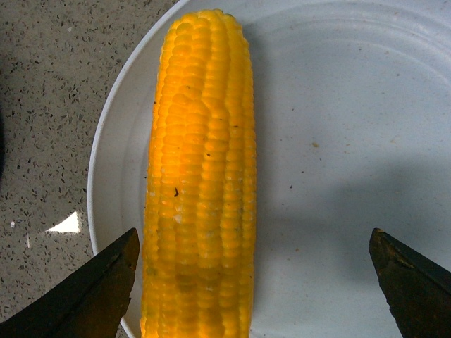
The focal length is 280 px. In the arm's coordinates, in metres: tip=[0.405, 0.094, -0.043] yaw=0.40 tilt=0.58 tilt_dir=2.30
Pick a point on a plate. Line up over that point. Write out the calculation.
Plate: at (353, 74)
Where the gripper would land: (250, 231)
Error right in the picture: about 0.045 m
Error up in the picture: about 0.070 m
Picture right, in the arm's axes = (cos(yaw), sin(yaw)) = (cos(0.40), sin(0.40)) = (0.921, 0.389)
Picture up, in the arm's axes = (-sin(yaw), cos(yaw)) = (-0.389, 0.921)
Move = error right * picture right + error up * picture up = 0.045 * (0.921, 0.389) + 0.070 * (-0.389, 0.921) = (0.014, 0.082) m
Goal = tip + move = (0.405, 0.094) + (0.014, 0.082) = (0.419, 0.176) m
Distance to move = sqrt(0.014^2 + 0.082^2) = 0.083 m
Lined up to begin with (within 0.02 m)? 0.083 >= 0.02, so no
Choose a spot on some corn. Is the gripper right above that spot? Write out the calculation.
Corn: at (199, 215)
Where the gripper would land: (250, 231)
Error right in the picture: about -0.017 m
Error up in the picture: about 0.007 m
Picture right, in the arm's axes = (cos(yaw), sin(yaw)) = (cos(0.40), sin(0.40)) = (0.921, 0.389)
Picture up, in the arm's axes = (-sin(yaw), cos(yaw)) = (-0.389, 0.921)
Move = error right * picture right + error up * picture up = -0.017 * (0.921, 0.389) + 0.007 * (-0.389, 0.921) = (-0.018, 0.000) m
Goal = tip + move = (0.405, 0.094) + (-0.018, 0.000) = (0.387, 0.094) m
Distance to move = sqrt((-0.018)^2 + 0.000^2) = 0.018 m
Lined up (within 0.02 m)? 0.018 < 0.02, so yes
